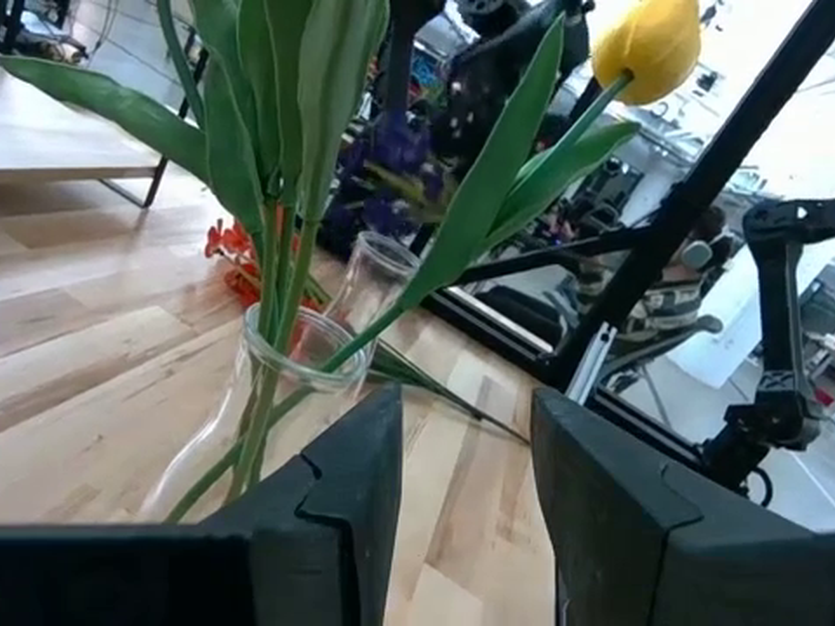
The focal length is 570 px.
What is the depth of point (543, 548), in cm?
42.7
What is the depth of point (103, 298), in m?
0.41
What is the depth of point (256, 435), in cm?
20.1
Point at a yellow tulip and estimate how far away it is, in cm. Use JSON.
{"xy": [649, 46], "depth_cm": 18.7}
